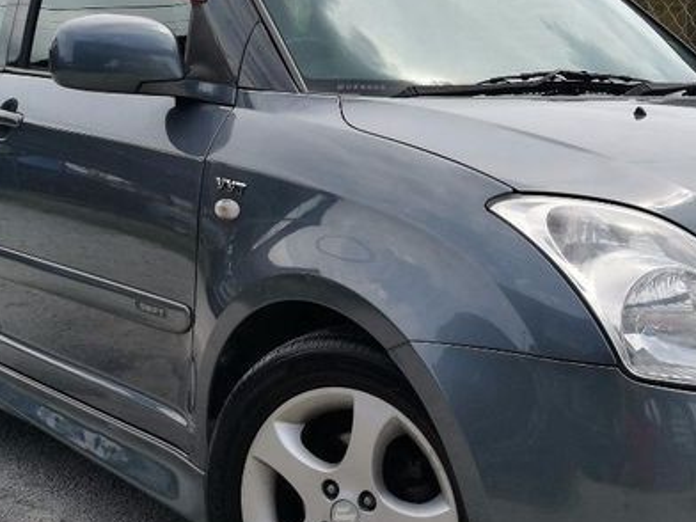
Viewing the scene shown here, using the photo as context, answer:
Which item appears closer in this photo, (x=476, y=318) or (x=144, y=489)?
(x=476, y=318)

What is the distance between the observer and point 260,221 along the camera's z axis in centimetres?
255

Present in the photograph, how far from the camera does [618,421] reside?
77.9 inches

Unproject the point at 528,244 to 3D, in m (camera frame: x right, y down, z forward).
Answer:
(0.31, -0.03, 2.11)

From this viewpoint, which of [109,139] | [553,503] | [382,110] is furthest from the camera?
[109,139]

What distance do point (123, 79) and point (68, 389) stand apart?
935 mm

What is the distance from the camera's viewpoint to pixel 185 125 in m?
2.84

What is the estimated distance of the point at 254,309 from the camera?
2.54m

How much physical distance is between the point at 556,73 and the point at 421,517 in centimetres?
123

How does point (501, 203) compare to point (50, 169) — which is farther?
point (50, 169)

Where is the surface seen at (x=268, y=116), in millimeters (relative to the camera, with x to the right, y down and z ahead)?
(-166, -307, 2675)

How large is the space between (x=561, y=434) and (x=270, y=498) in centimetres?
79

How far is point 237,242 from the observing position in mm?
2606

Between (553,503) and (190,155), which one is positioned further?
(190,155)

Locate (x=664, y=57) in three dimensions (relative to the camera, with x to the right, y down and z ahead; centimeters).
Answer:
(88, -56, 341)

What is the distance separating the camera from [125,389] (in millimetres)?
3065

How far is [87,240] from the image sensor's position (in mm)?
3112

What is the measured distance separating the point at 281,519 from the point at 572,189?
95cm

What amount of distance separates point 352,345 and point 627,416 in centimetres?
58

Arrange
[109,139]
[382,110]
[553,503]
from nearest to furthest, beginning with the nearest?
[553,503] → [382,110] → [109,139]

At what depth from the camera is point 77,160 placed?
3.15 metres

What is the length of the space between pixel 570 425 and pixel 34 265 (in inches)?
71.7

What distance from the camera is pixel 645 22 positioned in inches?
142
